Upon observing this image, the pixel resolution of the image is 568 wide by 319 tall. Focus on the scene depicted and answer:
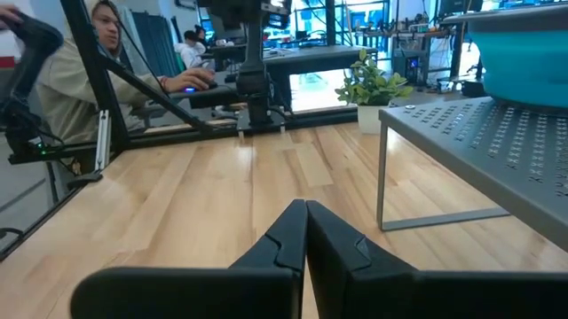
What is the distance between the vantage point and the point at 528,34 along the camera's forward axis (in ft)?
0.68

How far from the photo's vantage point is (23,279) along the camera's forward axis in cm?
34.2

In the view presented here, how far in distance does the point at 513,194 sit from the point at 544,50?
5.29 inches

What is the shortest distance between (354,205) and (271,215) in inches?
4.78

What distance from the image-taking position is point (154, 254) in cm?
36.1

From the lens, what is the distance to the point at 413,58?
402.7 centimetres

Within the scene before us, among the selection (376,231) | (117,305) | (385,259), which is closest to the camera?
(117,305)

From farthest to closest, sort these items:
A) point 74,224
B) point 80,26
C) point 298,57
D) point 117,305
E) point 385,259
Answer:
point 298,57 > point 80,26 > point 74,224 > point 385,259 > point 117,305

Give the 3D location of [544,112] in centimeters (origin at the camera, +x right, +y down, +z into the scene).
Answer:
(21.6, -4.1, 23.5)

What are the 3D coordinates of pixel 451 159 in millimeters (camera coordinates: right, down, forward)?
(113, -2, 192)

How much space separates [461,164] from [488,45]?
12.8cm

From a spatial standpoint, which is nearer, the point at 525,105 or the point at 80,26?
the point at 525,105

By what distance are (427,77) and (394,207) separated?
166.54 inches

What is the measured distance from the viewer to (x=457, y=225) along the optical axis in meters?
0.35

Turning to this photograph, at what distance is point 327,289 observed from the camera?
0.241 feet

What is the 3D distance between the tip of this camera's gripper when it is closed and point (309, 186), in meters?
0.37

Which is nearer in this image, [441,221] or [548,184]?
[548,184]

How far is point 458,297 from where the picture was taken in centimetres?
3.5

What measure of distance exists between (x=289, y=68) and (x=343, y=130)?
0.46 meters

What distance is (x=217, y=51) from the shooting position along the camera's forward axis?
383.7 cm

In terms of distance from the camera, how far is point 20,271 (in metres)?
0.36

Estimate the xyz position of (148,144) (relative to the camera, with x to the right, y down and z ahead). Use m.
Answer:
(-0.345, -0.043, 0.745)

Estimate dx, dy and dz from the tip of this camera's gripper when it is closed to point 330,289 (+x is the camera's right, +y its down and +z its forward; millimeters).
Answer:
(1, 13, -38)

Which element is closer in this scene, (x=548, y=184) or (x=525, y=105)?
(x=548, y=184)

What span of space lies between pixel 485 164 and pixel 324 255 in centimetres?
15.2

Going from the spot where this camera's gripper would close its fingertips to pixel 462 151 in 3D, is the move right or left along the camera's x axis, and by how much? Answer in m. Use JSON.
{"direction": "right", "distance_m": 0.112}

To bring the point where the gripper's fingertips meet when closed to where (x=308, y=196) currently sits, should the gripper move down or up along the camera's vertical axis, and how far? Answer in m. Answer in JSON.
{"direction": "down", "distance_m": 0.036}
